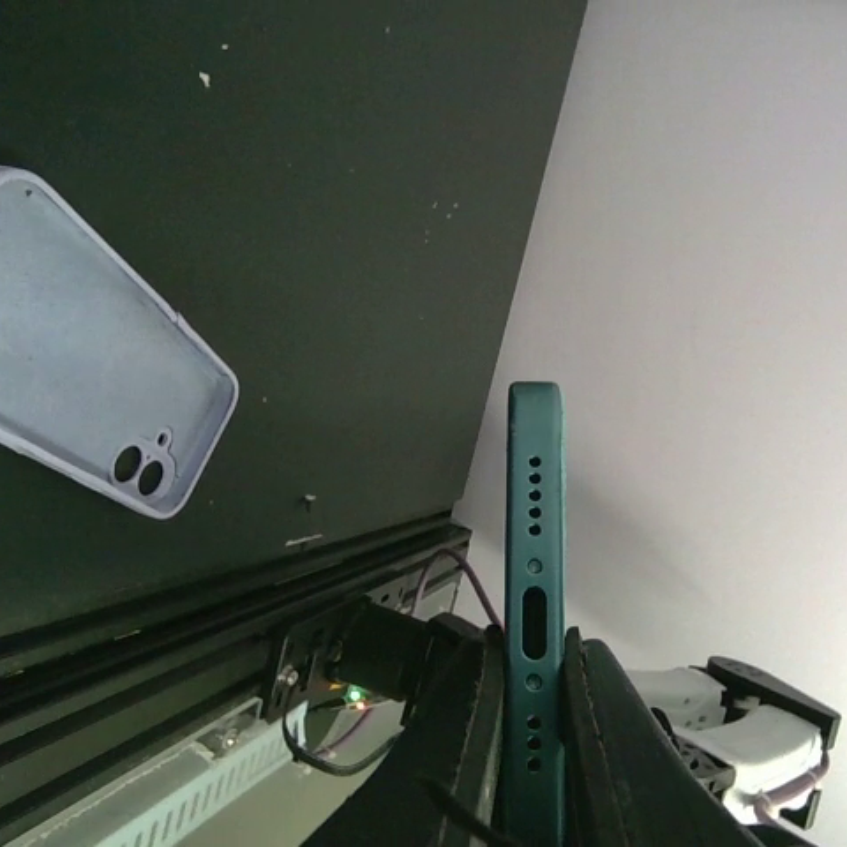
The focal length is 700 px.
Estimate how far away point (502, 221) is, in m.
0.670
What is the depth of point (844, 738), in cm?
75.0
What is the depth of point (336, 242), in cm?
40.5
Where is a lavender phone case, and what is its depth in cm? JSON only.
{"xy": [74, 362], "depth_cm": 25.3}
